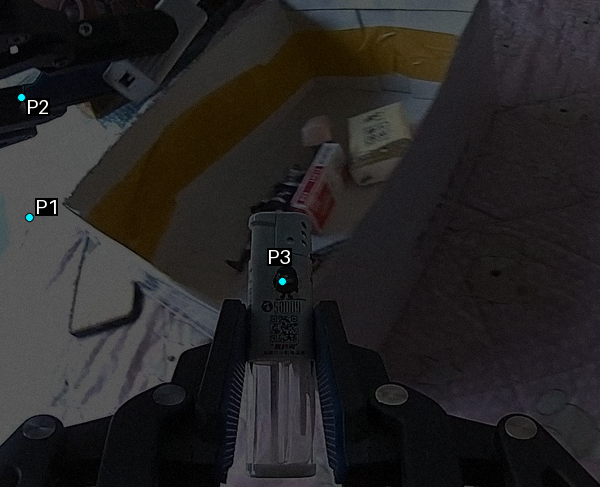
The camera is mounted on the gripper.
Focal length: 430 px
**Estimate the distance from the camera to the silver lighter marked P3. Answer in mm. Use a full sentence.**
Along the camera's viewing axis, the silver lighter marked P3 is 128 mm out.

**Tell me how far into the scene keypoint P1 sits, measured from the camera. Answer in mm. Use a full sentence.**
The depth of keypoint P1 is 558 mm.

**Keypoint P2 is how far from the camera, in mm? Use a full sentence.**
Keypoint P2 has a depth from the camera of 159 mm.

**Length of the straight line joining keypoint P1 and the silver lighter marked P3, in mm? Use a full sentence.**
The estimated distance from the silver lighter marked P3 to keypoint P1 is 592 mm.

